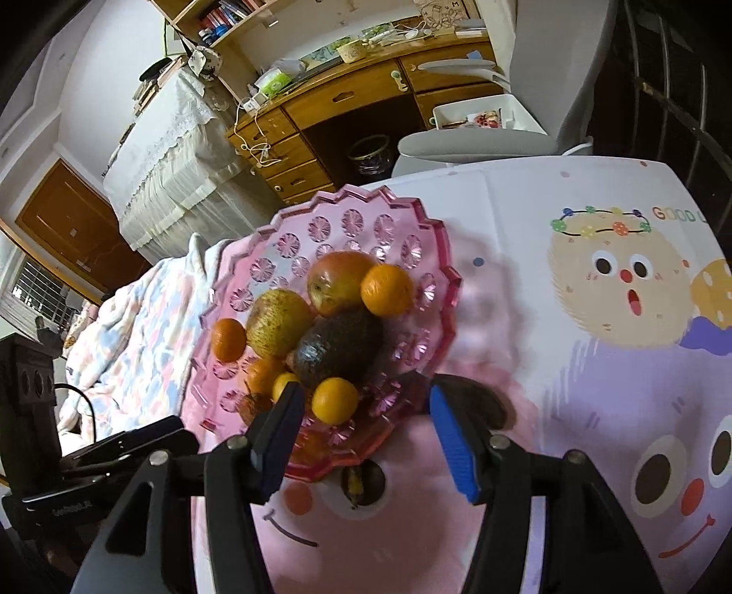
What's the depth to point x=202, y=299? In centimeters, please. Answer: Close to 67.7 cm.
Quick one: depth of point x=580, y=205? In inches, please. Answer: 8.7 in from the camera.
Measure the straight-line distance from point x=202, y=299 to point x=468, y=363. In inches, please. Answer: Straight line: 28.1 in.
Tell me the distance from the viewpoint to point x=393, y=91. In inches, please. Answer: I'd say 29.8 in.
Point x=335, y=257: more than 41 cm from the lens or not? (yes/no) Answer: no
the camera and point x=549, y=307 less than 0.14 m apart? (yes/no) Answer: no
